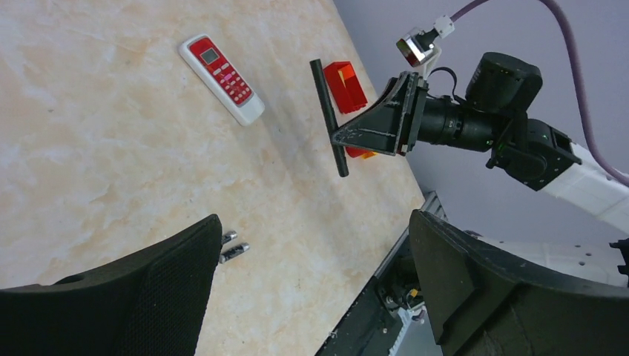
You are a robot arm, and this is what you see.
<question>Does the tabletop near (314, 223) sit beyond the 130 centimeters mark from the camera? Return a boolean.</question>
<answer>false</answer>
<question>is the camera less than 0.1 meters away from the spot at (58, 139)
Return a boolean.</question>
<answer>false</answer>
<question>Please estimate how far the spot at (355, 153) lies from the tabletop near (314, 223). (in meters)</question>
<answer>approximately 0.186 meters</answer>
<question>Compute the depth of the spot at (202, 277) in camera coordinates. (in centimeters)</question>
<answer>approximately 12.6 centimeters</answer>
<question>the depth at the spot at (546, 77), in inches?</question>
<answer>approximately 25.5 inches</answer>
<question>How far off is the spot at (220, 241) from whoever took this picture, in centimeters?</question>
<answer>approximately 14.4 centimeters</answer>
